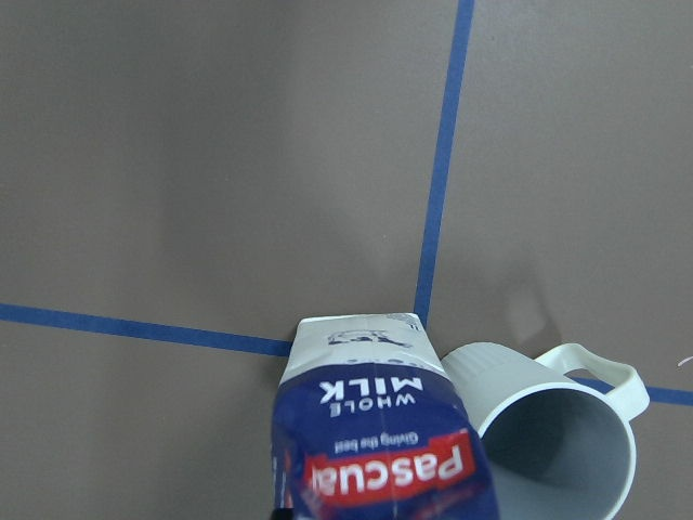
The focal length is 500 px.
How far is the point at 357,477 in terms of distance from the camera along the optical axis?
158 mm

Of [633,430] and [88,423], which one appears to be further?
[633,430]

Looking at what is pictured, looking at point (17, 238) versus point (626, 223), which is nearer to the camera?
point (17, 238)

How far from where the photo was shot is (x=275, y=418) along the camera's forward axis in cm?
19.2

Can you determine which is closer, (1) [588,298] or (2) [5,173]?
(2) [5,173]

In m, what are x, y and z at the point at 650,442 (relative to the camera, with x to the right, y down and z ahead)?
(0.207, 0.123, 0.343)

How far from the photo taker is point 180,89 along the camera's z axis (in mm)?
294

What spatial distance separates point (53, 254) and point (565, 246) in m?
0.314

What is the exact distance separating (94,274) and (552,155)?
291 mm

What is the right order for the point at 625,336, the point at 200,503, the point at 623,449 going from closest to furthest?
the point at 623,449
the point at 200,503
the point at 625,336

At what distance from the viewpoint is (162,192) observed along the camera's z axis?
297mm

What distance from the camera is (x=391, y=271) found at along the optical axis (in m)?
0.315

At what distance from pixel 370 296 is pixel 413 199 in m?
0.066

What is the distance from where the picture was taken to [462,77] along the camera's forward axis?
12.26 inches

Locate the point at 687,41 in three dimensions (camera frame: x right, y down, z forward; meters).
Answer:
(0.222, -0.144, 0.326)

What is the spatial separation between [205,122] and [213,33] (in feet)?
0.171

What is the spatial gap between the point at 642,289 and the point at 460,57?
19.3 cm

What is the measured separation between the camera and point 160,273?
11.80 inches

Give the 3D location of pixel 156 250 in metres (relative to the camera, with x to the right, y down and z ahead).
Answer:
(-0.113, -0.007, 0.299)

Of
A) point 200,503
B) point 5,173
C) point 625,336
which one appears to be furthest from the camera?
point 625,336

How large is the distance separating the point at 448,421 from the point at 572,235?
0.663ft

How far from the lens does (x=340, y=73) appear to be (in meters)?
0.303

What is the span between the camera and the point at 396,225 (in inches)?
12.34
